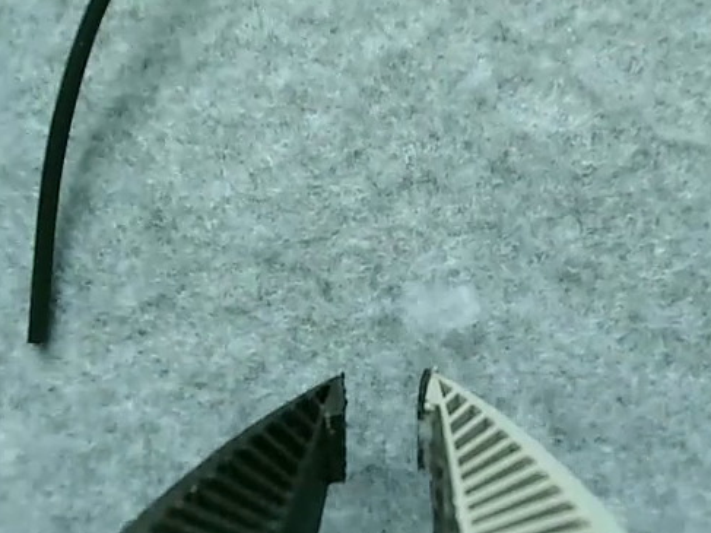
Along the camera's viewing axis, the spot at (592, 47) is 14cm out.
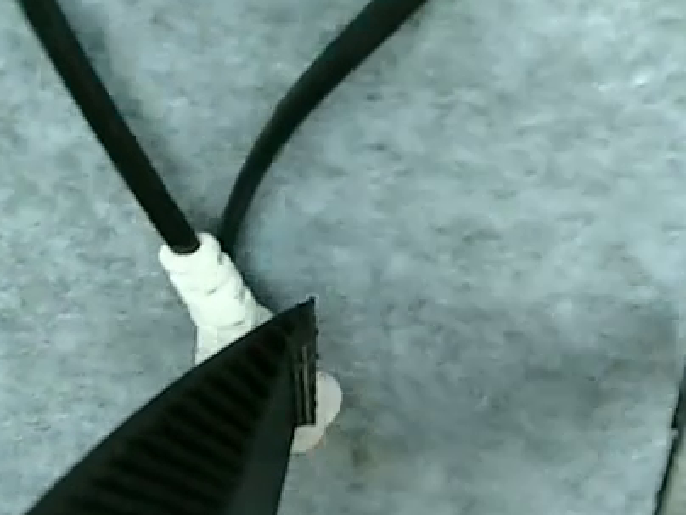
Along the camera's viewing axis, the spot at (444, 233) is 12cm out.
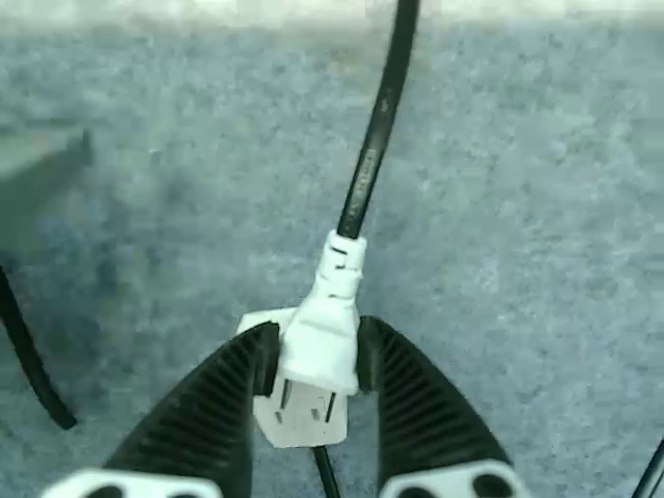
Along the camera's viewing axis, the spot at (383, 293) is 16cm out.
